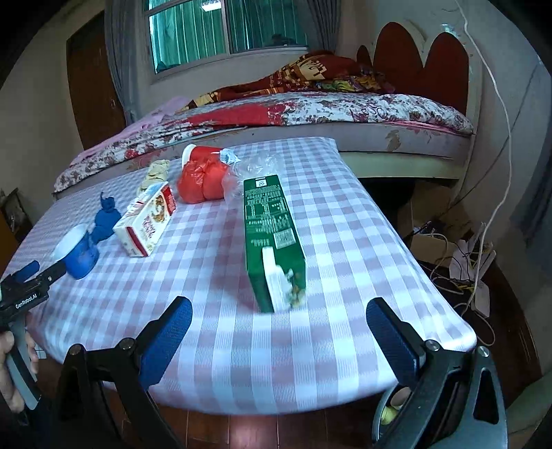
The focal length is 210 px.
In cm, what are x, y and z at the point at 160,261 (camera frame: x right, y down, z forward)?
(-13.8, 2.8, 22.1)

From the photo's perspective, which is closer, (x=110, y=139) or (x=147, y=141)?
(x=147, y=141)

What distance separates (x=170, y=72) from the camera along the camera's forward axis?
140.2 centimetres

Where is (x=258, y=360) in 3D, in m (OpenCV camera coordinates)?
(-0.013, 0.086, 0.131)

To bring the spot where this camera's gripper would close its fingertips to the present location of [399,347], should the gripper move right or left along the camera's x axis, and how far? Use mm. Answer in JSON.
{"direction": "right", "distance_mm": 50}

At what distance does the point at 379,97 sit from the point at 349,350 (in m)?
0.764

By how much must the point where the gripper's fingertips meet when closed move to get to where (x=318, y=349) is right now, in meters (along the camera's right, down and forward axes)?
(0.027, 0.041, 0.003)

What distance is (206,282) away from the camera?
19.1cm

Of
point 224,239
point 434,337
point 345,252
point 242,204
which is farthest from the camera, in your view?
point 242,204

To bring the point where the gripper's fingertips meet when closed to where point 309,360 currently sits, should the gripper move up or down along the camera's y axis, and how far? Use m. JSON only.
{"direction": "down", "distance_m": 0.047}

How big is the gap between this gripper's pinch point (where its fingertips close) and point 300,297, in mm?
25

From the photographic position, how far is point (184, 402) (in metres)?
0.116

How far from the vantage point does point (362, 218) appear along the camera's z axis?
9.12 inches

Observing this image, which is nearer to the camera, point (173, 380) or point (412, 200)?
point (173, 380)

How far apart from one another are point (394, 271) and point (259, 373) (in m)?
0.141

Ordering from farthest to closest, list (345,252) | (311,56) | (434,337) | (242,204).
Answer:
1. (311,56)
2. (242,204)
3. (345,252)
4. (434,337)

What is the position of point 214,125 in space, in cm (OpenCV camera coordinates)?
(-18.4, -32.7, 54.0)

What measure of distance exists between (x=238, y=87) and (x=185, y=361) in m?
1.680

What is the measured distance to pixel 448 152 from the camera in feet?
1.896

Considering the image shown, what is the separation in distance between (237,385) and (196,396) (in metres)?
0.036

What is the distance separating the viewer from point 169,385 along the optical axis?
4.69 inches

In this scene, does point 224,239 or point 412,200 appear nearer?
point 224,239

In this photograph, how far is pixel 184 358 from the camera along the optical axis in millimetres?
134

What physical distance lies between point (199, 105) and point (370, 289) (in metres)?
1.429

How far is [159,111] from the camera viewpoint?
1310 millimetres

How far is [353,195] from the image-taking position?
269 millimetres

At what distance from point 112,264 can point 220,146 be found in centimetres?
45.7
